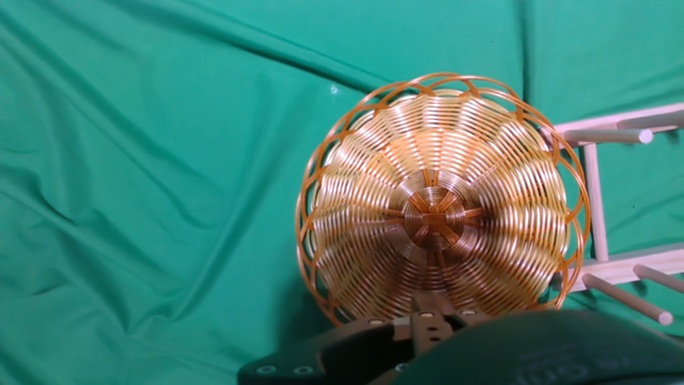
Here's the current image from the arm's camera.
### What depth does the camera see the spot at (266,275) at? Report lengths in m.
0.388 m from the camera.

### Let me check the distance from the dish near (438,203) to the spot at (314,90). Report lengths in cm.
Around 13.3 cm.

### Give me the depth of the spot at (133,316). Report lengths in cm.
The spot at (133,316) sits about 38.3 cm away.

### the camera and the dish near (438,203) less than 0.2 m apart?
No.

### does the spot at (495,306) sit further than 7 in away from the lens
Yes.

